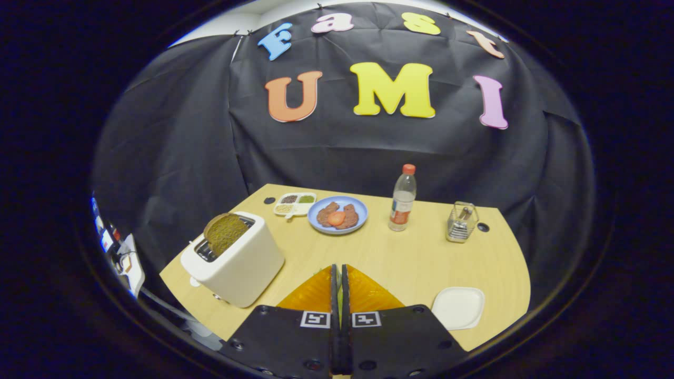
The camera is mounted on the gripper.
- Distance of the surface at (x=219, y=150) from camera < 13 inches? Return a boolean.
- false
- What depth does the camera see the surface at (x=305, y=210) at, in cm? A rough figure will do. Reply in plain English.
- The z-distance from the camera to the surface at (x=305, y=210) is 60 centimeters.
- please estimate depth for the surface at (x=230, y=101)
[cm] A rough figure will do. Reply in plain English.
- The surface at (x=230, y=101) is at a depth of 73 centimeters.
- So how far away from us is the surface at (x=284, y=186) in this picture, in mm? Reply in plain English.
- In camera coordinates, the surface at (x=284, y=186) has a depth of 821 millimeters.
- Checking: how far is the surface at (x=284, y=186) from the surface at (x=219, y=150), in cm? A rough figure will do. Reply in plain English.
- The segment joining the surface at (x=284, y=186) and the surface at (x=219, y=150) has a length of 50 centimeters.
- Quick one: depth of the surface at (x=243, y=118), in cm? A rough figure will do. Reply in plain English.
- In camera coordinates, the surface at (x=243, y=118) has a depth of 78 centimeters.
